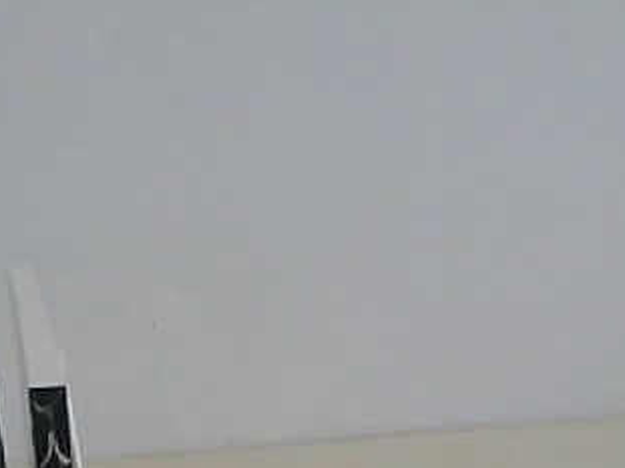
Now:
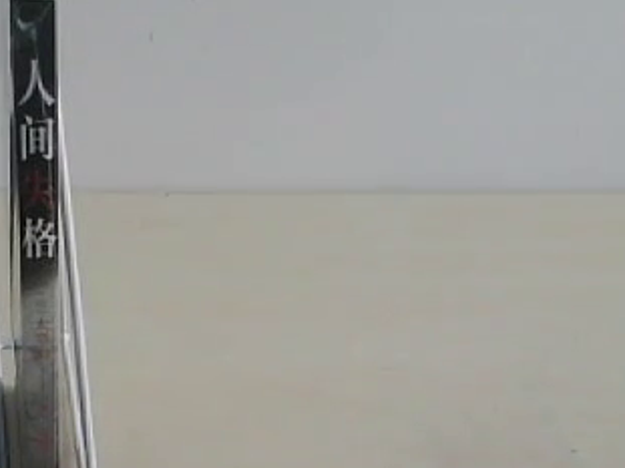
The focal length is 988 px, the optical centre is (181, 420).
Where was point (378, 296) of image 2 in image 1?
out of view
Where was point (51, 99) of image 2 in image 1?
[67, 459]
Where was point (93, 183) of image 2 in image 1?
[111, 452]
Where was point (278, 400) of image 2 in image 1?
out of view
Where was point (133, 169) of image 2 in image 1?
[147, 436]
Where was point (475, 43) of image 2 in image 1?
[445, 302]
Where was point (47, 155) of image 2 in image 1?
out of view
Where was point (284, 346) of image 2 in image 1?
out of view
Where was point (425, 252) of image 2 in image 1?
out of view
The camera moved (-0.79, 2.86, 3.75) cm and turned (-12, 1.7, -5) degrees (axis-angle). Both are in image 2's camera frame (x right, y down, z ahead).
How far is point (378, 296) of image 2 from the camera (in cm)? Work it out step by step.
In image 1: out of view, so can't triangulate
Depth by eye ≈ 55.6 cm
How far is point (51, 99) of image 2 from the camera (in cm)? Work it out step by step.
In image 1: (67, 459)
Lens distortion: small
Corrected for the turn = (67, 459) rotated by (12, -1.7, 5) degrees = (41, 239)
Disparity in y = 239 - 99 = 140 px
Pixels from centre = 239 - 420 = -181 px
Depth = (focal length · move down - pixels from centre · move ahead) / disparity = (988 · 2.86 - (-181) · 3.75) / 140 = (2825.68 - (-678.75)) / 140 = 3504.43 / 140 = 25.0 cm
